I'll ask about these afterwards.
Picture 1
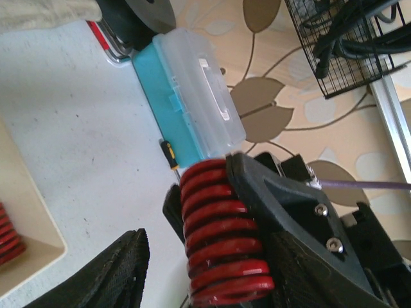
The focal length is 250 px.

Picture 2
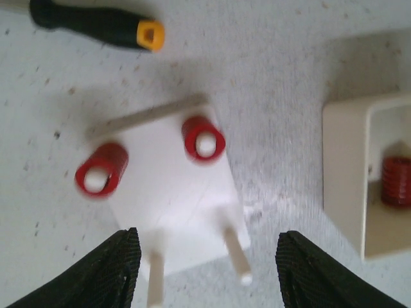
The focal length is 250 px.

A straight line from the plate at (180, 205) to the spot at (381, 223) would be 8.4 in long.
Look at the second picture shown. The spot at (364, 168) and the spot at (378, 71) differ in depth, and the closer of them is the spot at (364, 168).
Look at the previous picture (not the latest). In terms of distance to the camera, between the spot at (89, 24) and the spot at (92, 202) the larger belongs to the spot at (89, 24).
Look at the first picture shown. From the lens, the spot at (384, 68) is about 17.2 in away.
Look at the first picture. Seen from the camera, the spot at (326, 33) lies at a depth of 14.8 in.
